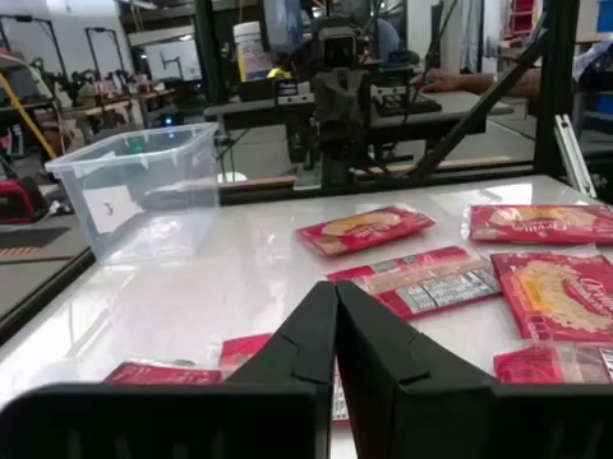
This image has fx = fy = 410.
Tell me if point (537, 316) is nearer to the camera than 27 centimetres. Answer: No
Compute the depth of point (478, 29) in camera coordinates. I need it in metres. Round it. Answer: 5.25 metres
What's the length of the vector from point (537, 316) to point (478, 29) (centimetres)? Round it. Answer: 590 centimetres
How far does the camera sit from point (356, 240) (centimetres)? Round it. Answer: 52 centimetres
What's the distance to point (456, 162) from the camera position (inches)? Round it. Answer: 31 inches
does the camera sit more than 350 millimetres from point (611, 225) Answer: Yes
